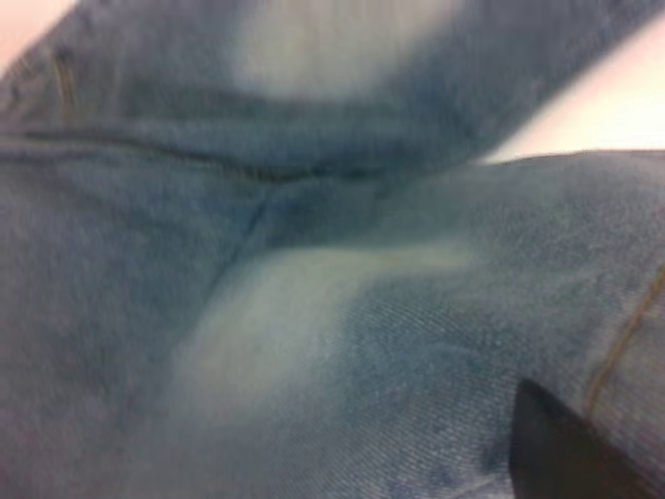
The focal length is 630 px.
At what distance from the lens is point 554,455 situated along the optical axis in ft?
0.312

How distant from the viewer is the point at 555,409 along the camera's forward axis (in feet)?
0.358
